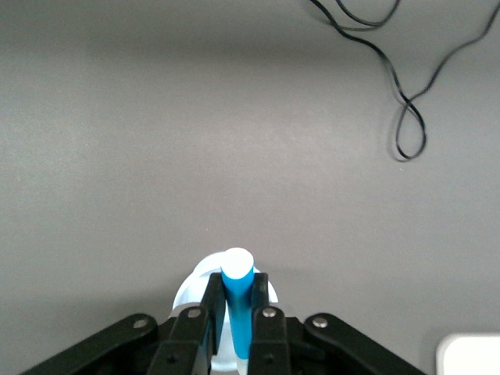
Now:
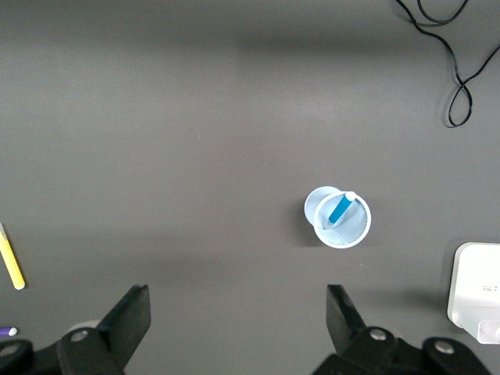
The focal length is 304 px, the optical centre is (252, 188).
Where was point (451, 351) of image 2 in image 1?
on the gripper
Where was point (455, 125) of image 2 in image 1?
[408, 158]
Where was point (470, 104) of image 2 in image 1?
[423, 129]
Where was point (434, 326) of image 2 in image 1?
out of view
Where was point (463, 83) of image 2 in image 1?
[409, 101]
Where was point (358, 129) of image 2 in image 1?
[269, 165]
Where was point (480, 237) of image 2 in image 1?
[468, 324]
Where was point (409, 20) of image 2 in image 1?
[328, 23]
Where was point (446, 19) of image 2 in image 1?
[377, 21]
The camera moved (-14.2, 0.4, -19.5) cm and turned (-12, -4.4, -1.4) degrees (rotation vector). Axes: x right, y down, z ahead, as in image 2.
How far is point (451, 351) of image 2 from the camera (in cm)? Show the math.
Match in image 1: it moves with the camera, so can't triangulate
Estimated depth ≈ 9.3 cm
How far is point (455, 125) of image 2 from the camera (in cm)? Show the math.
Match in image 1: (408, 158)
Lens distortion: small
With the camera's turn undone = (408, 158) rotated by (12, 4.4, 1.4) degrees = (448, 93)
Disparity in y = 93 − 125 = -32 px
Pixels from centre = 93 − 188 = -95 px
Depth = (focal length × move down − pixels from centre × move ahead) / disparity = (304 × 0.4 − (-95) × (-19.5)) / (-32) = (121.6 − 1852.5) / (-32) = -1730.9 / (-32) = 54.1 cm
